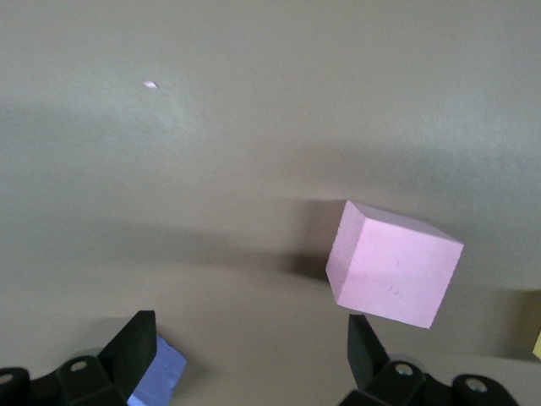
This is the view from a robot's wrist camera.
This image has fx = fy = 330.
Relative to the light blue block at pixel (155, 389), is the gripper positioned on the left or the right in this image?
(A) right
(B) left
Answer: A
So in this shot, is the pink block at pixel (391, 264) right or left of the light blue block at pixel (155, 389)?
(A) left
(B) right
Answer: B
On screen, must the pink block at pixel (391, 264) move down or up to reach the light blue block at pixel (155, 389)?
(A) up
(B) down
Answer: B
